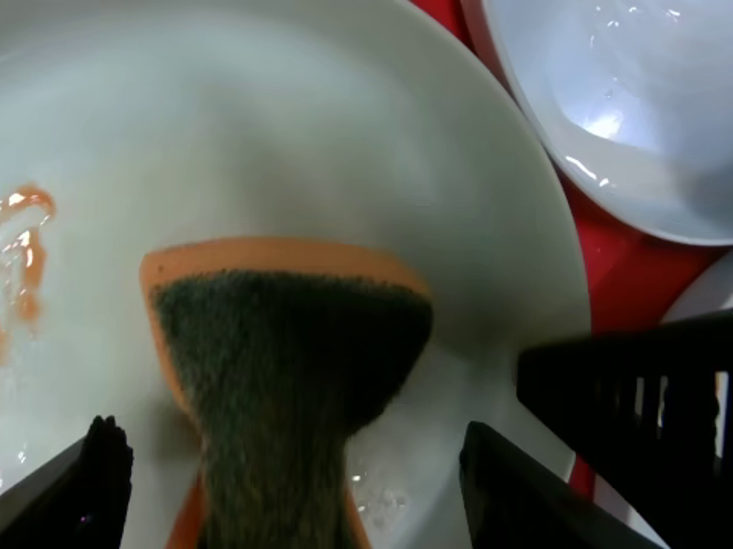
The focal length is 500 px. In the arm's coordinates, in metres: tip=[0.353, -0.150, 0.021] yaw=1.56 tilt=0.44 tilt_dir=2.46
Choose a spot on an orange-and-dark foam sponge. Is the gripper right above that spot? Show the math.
Orange-and-dark foam sponge: pixel (289, 317)
Where the gripper would land: (290, 451)
Gap right in the picture: about -0.001 m
Gap up in the picture: about 0.027 m
Picture right, in the arm's axes = (cos(yaw), sin(yaw)) = (cos(1.56), sin(1.56)) = (0.011, 1.000)
Picture up, in the arm's axes = (-sin(yaw), cos(yaw)) = (-1.000, 0.011)
Move = gap right * picture right + gap up * picture up = -0.001 * (0.011, 1.000) + 0.027 * (-1.000, 0.011) = (-0.027, -0.001) m
New position = tip + move = (0.353, -0.150) + (-0.027, -0.001) = (0.326, -0.151) m
Distance to move = sqrt((-0.027)^2 + (-0.001)^2) = 0.027 m
Lined up (within 0.02 m)? 0.027 >= 0.02, so no
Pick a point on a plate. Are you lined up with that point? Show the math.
Plate: pixel (100, 130)
Where the gripper would land: (290, 451)
Gap right in the picture: about -0.035 m
Gap up in the picture: about 0.063 m
Picture right, in the arm's axes = (cos(yaw), sin(yaw)) = (cos(1.56), sin(1.56)) = (0.011, 1.000)
Picture up, in the arm's axes = (-sin(yaw), cos(yaw)) = (-1.000, 0.011)
Move = gap right * picture right + gap up * picture up = -0.035 * (0.011, 1.000) + 0.063 * (-1.000, 0.011) = (-0.063, -0.034) m
New position = tip + move = (0.353, -0.150) + (-0.063, -0.034) = (0.290, -0.184) m
Distance to move = sqrt((-0.063)^2 + (-0.034)^2) = 0.072 m
Lined up (within 0.02 m)? 0.072 >= 0.02, so no
